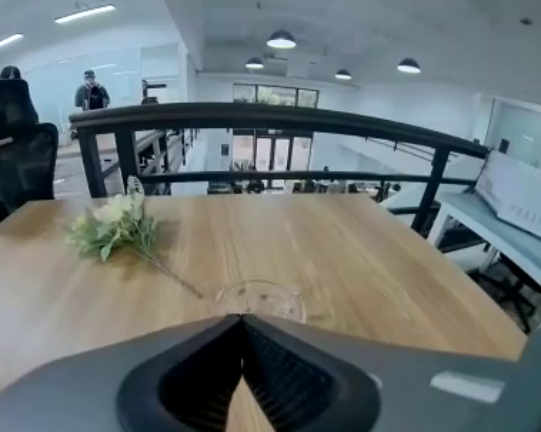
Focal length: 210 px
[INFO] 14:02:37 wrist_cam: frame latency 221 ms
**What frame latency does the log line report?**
221 ms

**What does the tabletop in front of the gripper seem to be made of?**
Wood, or a wood-look material

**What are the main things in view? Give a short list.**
flower sprig, clear round object, table, railing, chair, hanging lamps

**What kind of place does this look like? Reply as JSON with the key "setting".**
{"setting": "indoor upper level overlooking a lower floor"}

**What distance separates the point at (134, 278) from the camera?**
318 mm

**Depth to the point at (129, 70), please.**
3477 mm

